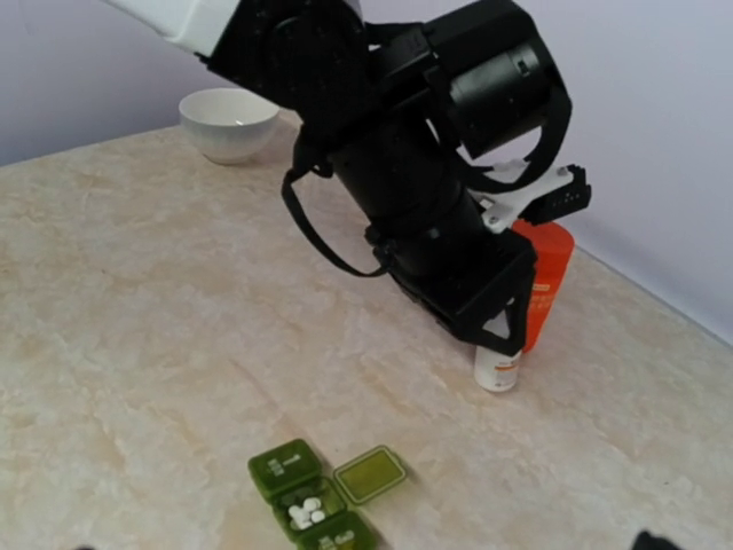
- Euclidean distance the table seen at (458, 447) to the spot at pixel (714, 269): 36.4 cm
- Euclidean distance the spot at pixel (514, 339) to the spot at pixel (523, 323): 1.5 cm
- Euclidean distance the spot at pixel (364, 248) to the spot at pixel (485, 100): 32.1 cm
